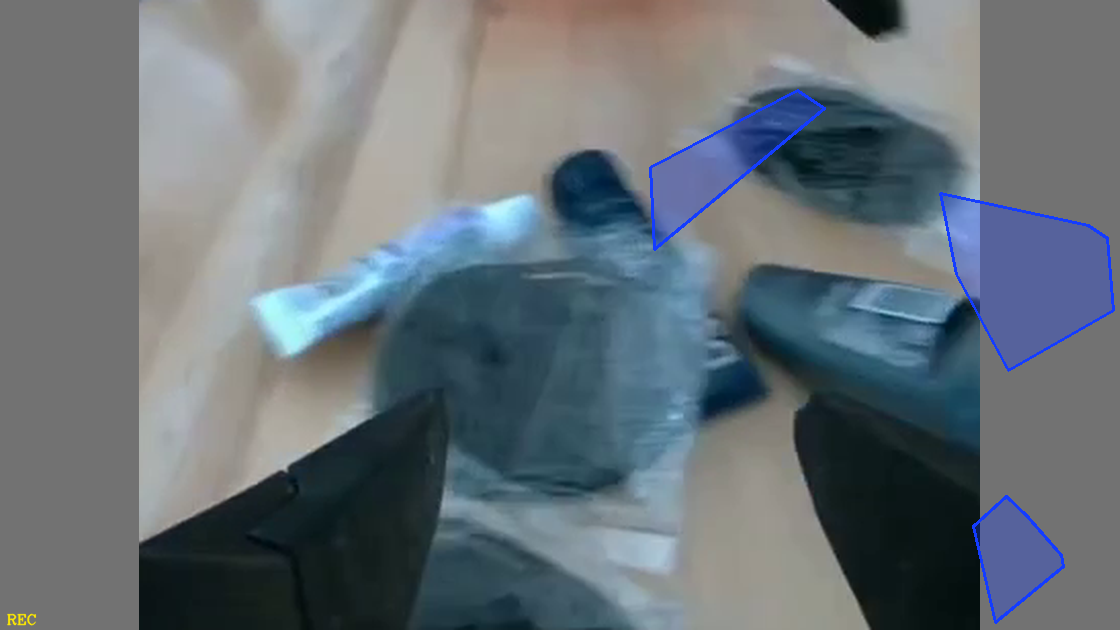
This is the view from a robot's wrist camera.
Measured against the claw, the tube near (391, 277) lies left.
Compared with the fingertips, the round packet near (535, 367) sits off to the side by 1.7 cm left.
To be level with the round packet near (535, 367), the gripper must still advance 8.1 cm.
